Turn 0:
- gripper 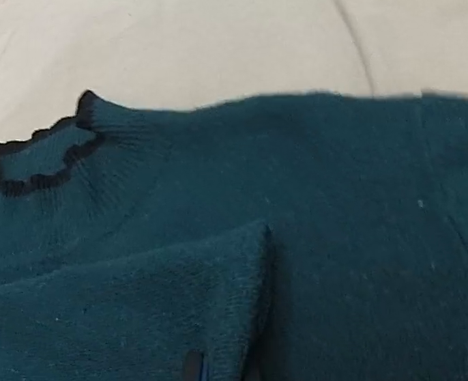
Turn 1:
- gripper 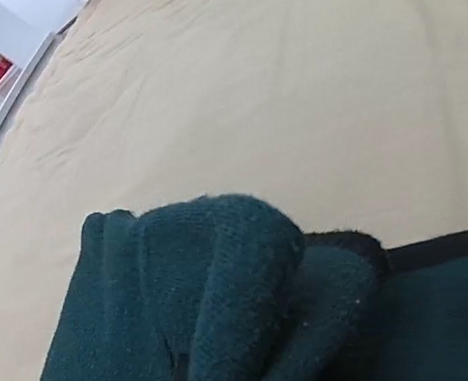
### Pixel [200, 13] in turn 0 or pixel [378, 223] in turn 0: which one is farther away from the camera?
pixel [200, 13] in turn 0

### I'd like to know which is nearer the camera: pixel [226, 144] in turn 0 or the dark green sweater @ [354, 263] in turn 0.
dark green sweater @ [354, 263] in turn 0

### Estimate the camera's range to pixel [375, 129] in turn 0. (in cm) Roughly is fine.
15

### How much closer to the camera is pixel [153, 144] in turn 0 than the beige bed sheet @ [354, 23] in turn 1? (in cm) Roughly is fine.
12

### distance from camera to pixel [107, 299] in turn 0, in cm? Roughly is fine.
15

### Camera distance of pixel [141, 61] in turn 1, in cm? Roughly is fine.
56

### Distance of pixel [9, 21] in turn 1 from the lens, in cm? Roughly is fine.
183

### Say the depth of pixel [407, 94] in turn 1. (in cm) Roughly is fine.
24

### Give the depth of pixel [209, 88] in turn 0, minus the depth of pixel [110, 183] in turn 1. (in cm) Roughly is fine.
-18

